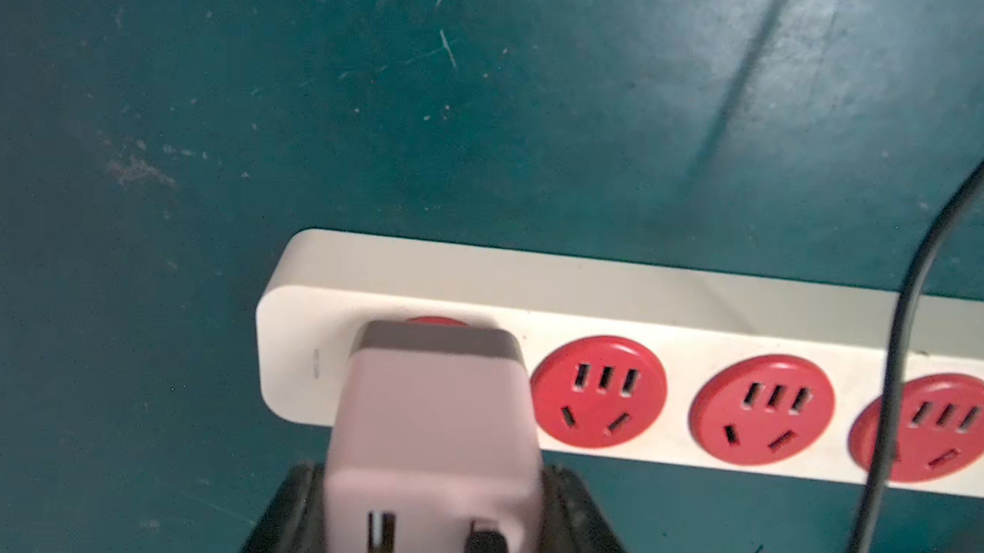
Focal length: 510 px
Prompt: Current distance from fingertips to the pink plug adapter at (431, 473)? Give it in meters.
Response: It measures 0.012 m.

